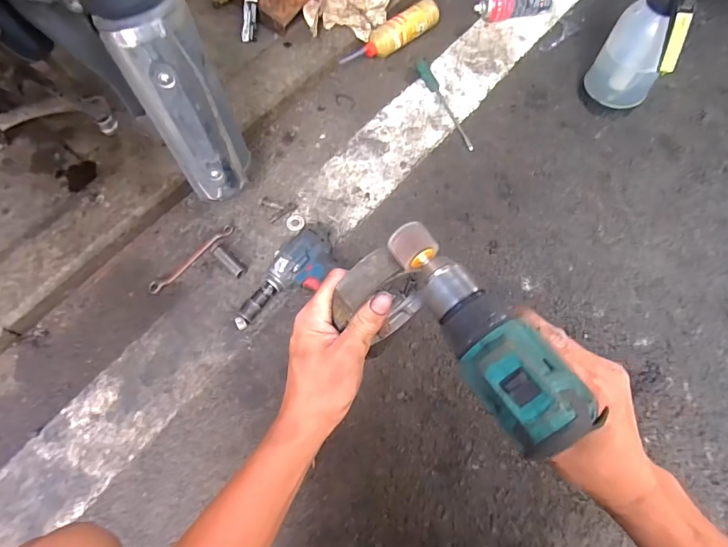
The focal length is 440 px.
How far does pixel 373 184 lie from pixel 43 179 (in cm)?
63.4

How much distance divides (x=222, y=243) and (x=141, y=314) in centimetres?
18.9

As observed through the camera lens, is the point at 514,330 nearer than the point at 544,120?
Yes

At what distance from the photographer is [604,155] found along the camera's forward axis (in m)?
0.907

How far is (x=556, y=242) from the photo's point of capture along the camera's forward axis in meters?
0.832

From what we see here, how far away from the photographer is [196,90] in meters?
0.653

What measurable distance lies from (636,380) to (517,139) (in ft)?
1.717

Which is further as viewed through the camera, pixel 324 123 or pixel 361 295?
pixel 324 123

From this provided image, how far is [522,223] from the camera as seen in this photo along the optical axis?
850 millimetres

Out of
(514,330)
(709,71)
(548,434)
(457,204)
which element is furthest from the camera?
(709,71)

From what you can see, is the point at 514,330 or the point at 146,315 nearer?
the point at 514,330

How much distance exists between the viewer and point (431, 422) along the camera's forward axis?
69.4 cm

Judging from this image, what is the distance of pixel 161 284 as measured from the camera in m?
0.790

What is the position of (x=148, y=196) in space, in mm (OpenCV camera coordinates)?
(-407, -144, 831)

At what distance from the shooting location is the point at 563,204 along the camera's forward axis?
2.829 ft

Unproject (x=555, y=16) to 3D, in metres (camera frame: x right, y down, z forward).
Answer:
(0.466, -0.624, 1.070)

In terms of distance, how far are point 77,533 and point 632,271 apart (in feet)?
2.904

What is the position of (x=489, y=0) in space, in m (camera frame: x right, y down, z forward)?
(0.295, -0.640, 1.036)

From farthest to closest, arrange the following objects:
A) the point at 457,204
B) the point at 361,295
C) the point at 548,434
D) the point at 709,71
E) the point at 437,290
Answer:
the point at 709,71
the point at 457,204
the point at 361,295
the point at 437,290
the point at 548,434

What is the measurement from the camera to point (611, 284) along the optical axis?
2.622 ft

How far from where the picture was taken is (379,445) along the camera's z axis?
0.684m

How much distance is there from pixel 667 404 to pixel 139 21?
969mm

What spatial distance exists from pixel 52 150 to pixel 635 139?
3.908 ft
